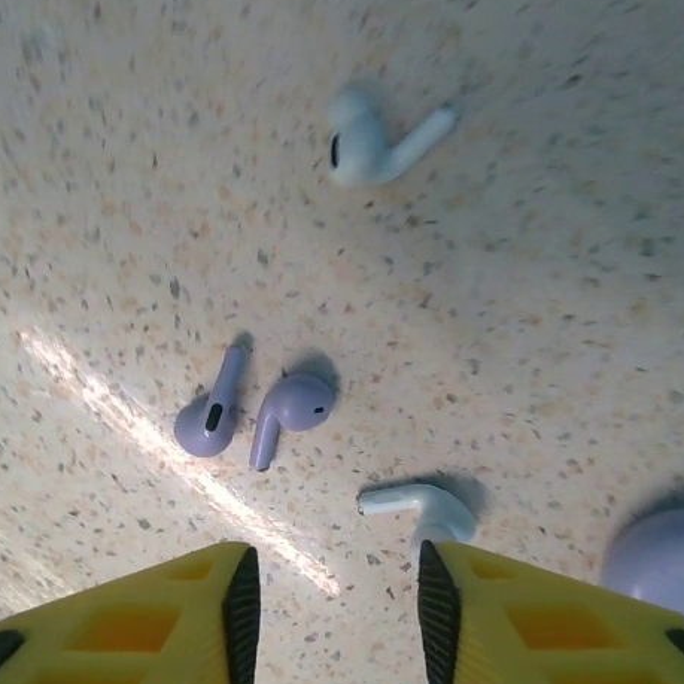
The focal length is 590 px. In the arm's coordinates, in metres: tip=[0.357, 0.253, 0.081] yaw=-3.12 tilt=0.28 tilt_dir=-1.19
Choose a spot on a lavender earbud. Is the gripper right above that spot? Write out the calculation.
Lavender earbud: pixel (206, 422)
Spot straight below the gripper: (363, 426)
Gap right in the picture ≈ -0.041 m
Gap up in the picture ≈ 0.004 m
Picture right, in the arm's axes = (cos(yaw), sin(yaw)) = (cos(-3.12), sin(-3.12)) = (-1.000, -0.022)
Picture up, in the arm's axes = (-sin(yaw), cos(yaw)) = (0.022, -1.000)
Move = gap right × picture right + gap up × picture up = -0.041 × (-1.000, -0.022) + 0.004 × (0.022, -1.000) = (0.041, -0.003) m
Target = tip + move = (0.357, 0.253) + (0.041, -0.003) = (0.398, 0.250) m
Length of the move = √(0.041² + (-0.003)²) = 0.041 m
Lined up (within 0.02 m)? 0.041 ≥ 0.02, so no
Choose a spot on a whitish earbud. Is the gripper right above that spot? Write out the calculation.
Whitish earbud: pixel (444, 519)
Spot straight below the gripper: (363, 426)
Gap right in the picture ≈ 0.022 m
Gap up in the picture ≈ -0.025 m
Picture right, in the arm's axes = (cos(yaw), sin(yaw)) = (cos(-3.12), sin(-3.12)) = (-1.000, -0.022)
Picture up, in the arm's axes = (-sin(yaw), cos(yaw)) = (0.022, -1.000)
Move = gap right × picture right + gap up × picture up = 0.022 × (-1.000, -0.022) + (-0.025) × (0.022, -1.000) = (-0.023, 0.025) m
Target = tip + move = (0.357, 0.253) + (-0.023, 0.025) = (0.334, 0.278) m
Length of the move = √((-0.023)² + 0.025²) = 0.034 m
Lined up (within 0.02 m)? 0.034 ≥ 0.02, so no
